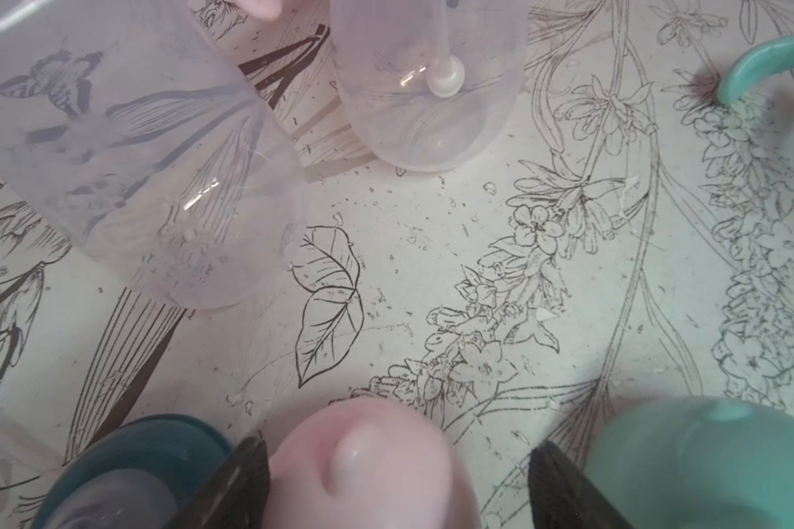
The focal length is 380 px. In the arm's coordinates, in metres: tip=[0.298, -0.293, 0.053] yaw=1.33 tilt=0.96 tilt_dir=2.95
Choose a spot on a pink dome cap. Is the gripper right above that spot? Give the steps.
Pink dome cap: at (370, 507)
Spot straight below the gripper: (402, 461)
Error right in the picture ≈ -0.006 m
Error up in the picture ≈ -0.008 m
Picture right, in the arm's axes = (cos(yaw), sin(yaw)) = (cos(1.33), sin(1.33)) = (0.238, 0.971)
Picture up, in the arm's axes = (-sin(yaw), cos(yaw)) = (-0.971, 0.238)
Move = error right · picture right + error up · picture up = -0.006 · (0.238, 0.971) + (-0.008) · (-0.971, 0.238) = (0.006, -0.008) m
New position = tip + move = (0.298, -0.293) + (0.006, -0.008) = (0.304, -0.301) m
Length of the move = √(0.006² + (-0.008)²) = 0.010 m
Lined up (within 0.02 m)? 0.010 < 0.02, so yes
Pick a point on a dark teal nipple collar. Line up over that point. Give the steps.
Dark teal nipple collar: at (133, 460)
Spot straight below the gripper: (402, 461)
Error right in the picture ≈ -0.085 m
Error up in the picture ≈ 0.001 m
Picture right, in the arm's axes = (cos(yaw), sin(yaw)) = (cos(1.33), sin(1.33)) = (0.238, 0.971)
Picture up, in the arm's axes = (-sin(yaw), cos(yaw)) = (-0.971, 0.238)
Move = error right · picture right + error up · picture up = -0.085 · (0.238, 0.971) + 0.001 · (-0.971, 0.238) = (-0.021, -0.082) m
New position = tip + move = (0.298, -0.293) + (-0.021, -0.082) = (0.277, -0.375) m
Length of the move = √((-0.021)² + (-0.082)²) = 0.085 m
Lined up already (within 0.02 m)? 0.085 ≥ 0.02, so no
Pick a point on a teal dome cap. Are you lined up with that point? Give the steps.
Teal dome cap: at (731, 501)
Spot straight below the gripper: (402, 461)
Error right in the picture ≈ 0.074 m
Error up in the picture ≈ -0.008 m
Picture right, in the arm's axes = (cos(yaw), sin(yaw)) = (cos(1.33), sin(1.33)) = (0.238, 0.971)
Picture up, in the arm's axes = (-sin(yaw), cos(yaw)) = (-0.971, 0.238)
Move = error right · picture right + error up · picture up = 0.074 · (0.238, 0.971) + (-0.008) · (-0.971, 0.238) = (0.025, 0.070) m
New position = tip + move = (0.298, -0.293) + (0.025, 0.070) = (0.323, -0.223) m
Length of the move = √(0.025² + 0.070²) = 0.074 m
Lined up (within 0.02 m)? 0.074 ≥ 0.02, so no
